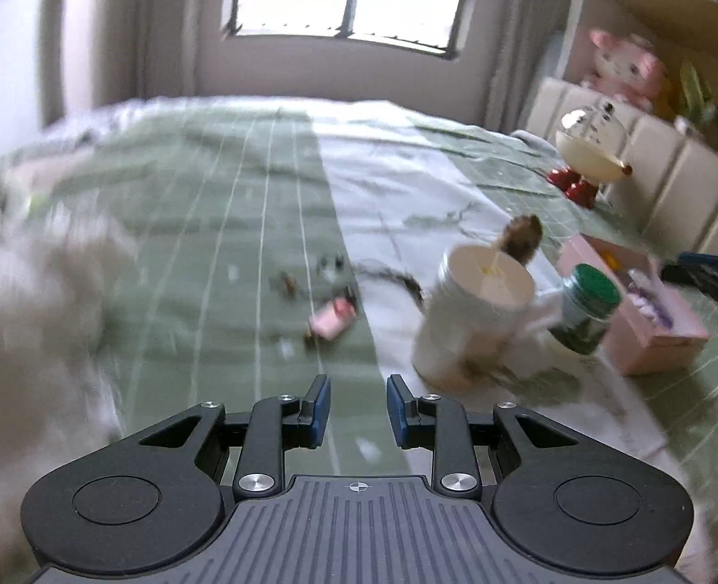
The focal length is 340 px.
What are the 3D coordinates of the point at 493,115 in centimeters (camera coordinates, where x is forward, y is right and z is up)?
(182.0, 83.3, 110.3)

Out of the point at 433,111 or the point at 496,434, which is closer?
the point at 496,434

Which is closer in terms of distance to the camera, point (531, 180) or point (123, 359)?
point (123, 359)

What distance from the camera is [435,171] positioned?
0.644 m

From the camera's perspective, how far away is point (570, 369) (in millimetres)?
301

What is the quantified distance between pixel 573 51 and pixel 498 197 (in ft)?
3.584

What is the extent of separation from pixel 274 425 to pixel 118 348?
9.23 inches

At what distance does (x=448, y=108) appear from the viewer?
6.212 ft

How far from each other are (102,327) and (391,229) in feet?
1.181

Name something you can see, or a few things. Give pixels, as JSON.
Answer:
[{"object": "headboard", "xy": [664, 180]}]

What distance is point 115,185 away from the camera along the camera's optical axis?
440mm

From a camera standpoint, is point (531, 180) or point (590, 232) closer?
point (590, 232)

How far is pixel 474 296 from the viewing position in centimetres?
21.3

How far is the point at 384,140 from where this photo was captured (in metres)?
0.750

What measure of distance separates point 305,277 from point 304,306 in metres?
0.044

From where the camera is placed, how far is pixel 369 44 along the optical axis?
1.622 m

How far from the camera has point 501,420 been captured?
0.273ft

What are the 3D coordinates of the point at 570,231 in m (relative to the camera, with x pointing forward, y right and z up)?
(0.562, 0.404, 0.118)
